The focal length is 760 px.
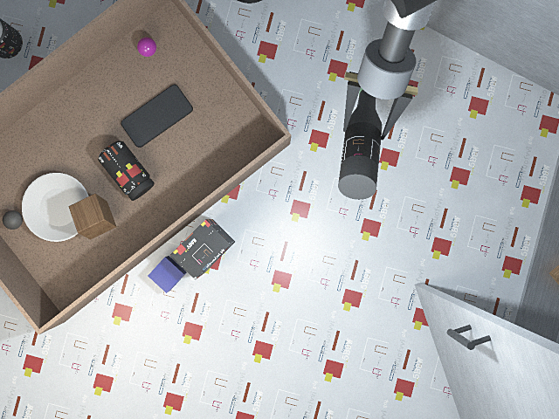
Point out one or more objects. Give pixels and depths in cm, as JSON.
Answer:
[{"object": "cube", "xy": [167, 274], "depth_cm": 152.8}, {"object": "ball", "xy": [12, 220], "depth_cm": 154.0}, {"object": "block", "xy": [92, 216], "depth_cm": 148.4}]

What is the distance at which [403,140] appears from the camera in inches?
62.36

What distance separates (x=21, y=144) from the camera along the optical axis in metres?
1.58

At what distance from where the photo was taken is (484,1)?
1315 millimetres

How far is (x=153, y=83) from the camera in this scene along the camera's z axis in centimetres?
158.2

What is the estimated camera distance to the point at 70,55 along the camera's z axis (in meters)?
1.47

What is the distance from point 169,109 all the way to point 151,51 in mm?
123

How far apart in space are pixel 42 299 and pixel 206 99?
530mm

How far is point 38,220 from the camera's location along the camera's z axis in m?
1.57

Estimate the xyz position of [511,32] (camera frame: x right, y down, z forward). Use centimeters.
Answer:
(42.3, -32.3, 138.8)

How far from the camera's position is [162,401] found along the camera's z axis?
1.58m

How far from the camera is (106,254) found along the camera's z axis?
5.177 ft

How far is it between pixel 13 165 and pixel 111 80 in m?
0.27

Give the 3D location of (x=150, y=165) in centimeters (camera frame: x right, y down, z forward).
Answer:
(-26.9, -9.2, 158.0)

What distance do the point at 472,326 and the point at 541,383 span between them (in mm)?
271
